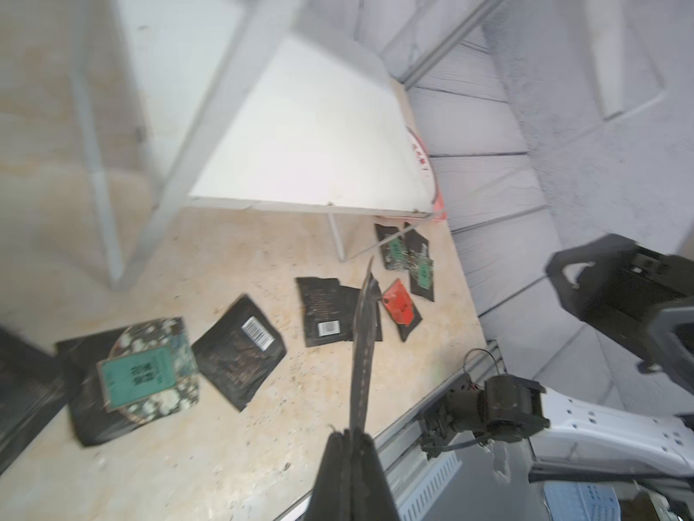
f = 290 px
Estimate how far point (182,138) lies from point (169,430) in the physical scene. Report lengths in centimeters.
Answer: 22.5
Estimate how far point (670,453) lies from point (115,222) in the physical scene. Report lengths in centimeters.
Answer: 73.3
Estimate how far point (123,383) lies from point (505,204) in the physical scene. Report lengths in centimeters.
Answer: 80.7
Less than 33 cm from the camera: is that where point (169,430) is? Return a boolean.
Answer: True
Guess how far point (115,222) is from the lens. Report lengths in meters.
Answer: 0.263
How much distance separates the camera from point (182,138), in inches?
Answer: 6.3
